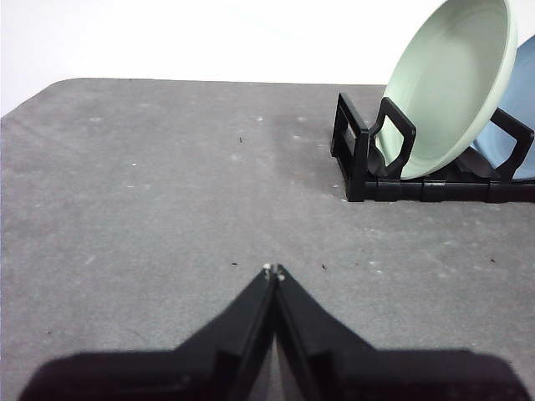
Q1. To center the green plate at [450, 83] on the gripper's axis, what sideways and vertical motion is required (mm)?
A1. 188 mm right, 47 mm up

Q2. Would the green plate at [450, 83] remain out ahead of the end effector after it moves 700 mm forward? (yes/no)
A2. no

